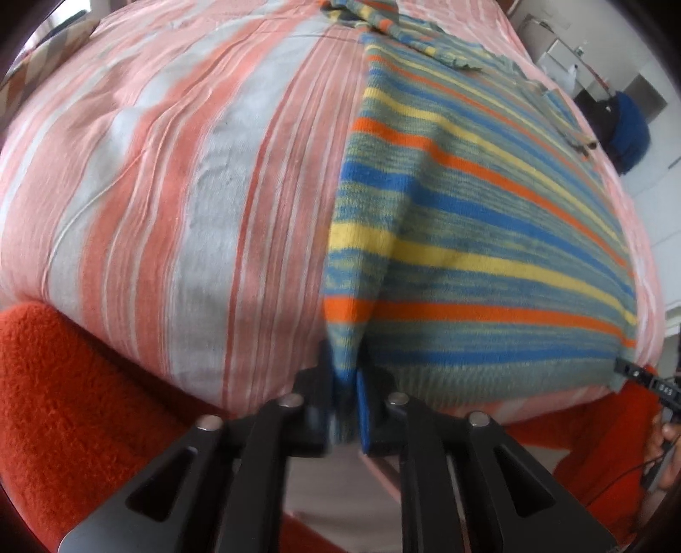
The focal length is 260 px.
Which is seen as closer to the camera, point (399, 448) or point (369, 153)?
point (399, 448)

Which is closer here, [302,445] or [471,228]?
[302,445]

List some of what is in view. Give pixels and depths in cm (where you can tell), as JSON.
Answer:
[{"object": "small sweater", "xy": [490, 238], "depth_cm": 11.8}, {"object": "orange fleece sleeve", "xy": [85, 404]}]

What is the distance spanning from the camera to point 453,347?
0.109 m

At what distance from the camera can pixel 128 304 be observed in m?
0.085

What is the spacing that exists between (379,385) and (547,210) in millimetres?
164

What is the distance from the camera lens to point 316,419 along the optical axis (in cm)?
7.0

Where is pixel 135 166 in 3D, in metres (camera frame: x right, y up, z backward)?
(-0.100, 0.057, -0.091)

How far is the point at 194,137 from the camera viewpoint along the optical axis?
0.329ft

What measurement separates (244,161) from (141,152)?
60 mm

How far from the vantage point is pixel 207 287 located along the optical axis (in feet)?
0.312

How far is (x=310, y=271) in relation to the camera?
0.103 m

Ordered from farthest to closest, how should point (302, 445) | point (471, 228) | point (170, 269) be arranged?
point (471, 228) > point (170, 269) > point (302, 445)

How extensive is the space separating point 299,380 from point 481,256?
0.329 feet

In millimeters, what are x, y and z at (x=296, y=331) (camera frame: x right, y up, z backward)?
(-16, -19, -103)

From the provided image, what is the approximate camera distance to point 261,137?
0.350 feet

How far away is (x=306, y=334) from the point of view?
0.103m

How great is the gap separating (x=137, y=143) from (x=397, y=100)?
0.489 ft
